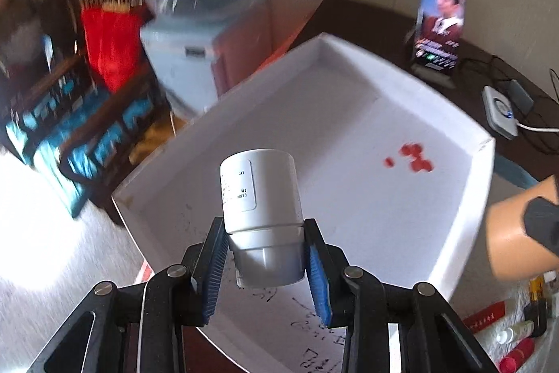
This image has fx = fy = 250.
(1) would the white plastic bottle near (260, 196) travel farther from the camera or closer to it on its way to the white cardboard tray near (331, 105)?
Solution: farther
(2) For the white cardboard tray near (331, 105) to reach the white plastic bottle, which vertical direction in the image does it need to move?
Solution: down
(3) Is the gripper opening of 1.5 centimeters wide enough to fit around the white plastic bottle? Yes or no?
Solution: No
